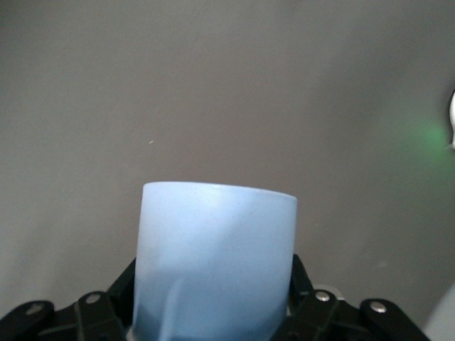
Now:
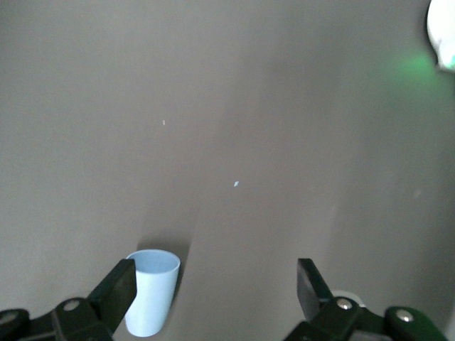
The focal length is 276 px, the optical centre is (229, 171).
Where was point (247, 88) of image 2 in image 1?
[237, 128]
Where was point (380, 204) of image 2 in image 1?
[342, 263]
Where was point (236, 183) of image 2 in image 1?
hidden
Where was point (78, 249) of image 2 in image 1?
[63, 229]
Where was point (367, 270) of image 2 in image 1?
hidden
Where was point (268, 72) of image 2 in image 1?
[261, 116]
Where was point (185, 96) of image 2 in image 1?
[176, 124]
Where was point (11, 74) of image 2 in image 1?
[35, 78]
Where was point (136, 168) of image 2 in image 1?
[121, 177]
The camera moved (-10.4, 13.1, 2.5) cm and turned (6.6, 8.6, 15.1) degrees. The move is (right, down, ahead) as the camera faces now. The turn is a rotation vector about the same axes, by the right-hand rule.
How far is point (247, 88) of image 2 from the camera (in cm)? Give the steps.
Match in image 1: (237, 128)
Lens distortion: small
Without the rotation = (237, 128) rotated by (-6.6, -8.6, -15.1) degrees = (189, 164)
Disparity in y = 164 − 88 = 76 px
Pixels from centre = 164 − 171 = -7 px
Depth = (focal length × move down − pixels from centre × move ahead) ÷ disparity = (276 × 13.1 − (-7) × 2.5) ÷ 76 = (3615.6 − (-17.5)) ÷ 76 = 3633.1 ÷ 76 = 47.8 cm
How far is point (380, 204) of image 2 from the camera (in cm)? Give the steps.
Match in image 1: (342, 263)
Lens distortion: small
Without the rotation = (342, 263) rotated by (-6.6, -8.6, -15.1) degrees = (323, 266)
Disparity in y = 266 − 204 = 62 px
Pixels from centre = 266 − 171 = 95 px
Depth = (focal length × move down − pixels from centre × move ahead) ÷ disparity = (276 × 13.1 − 95 × 2.5) ÷ 62 = (3615.6 − 237.5) ÷ 62 = 3378.1 ÷ 62 = 54.5 cm
